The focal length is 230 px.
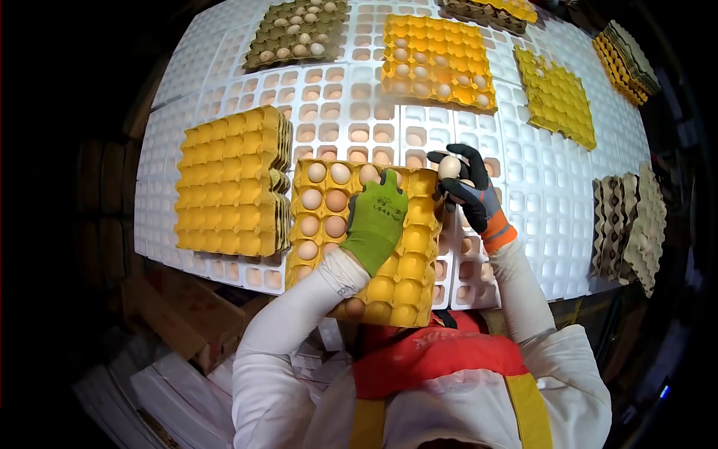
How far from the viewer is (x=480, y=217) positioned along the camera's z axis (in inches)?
11.70

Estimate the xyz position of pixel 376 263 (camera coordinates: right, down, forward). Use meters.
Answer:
(0.022, 0.059, 0.297)

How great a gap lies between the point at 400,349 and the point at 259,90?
67.7 centimetres

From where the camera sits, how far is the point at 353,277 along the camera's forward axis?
0.282m

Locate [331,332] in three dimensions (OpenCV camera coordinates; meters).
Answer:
(-0.185, 0.739, 1.347)

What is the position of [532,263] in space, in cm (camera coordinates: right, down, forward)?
(42.9, 11.4, 44.7)

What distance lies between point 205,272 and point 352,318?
445 millimetres

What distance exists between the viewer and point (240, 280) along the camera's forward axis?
0.518 m

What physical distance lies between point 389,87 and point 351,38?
0.743 feet

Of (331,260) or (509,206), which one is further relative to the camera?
(509,206)

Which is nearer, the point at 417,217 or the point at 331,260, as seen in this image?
the point at 331,260

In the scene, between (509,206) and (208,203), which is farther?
(509,206)

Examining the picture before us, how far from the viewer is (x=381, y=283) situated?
431 millimetres

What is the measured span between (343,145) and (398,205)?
248mm

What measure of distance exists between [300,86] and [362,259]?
0.477m

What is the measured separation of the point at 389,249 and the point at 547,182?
0.496m

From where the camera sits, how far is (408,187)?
40.0 cm

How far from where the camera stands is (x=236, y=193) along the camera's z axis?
397 mm

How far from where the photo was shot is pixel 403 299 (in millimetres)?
408

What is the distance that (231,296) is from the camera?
3.776 ft

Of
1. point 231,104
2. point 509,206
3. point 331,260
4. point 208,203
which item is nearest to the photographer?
point 331,260

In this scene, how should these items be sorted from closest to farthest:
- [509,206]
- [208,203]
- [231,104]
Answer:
[208,203] → [509,206] → [231,104]

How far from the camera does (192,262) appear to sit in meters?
0.541
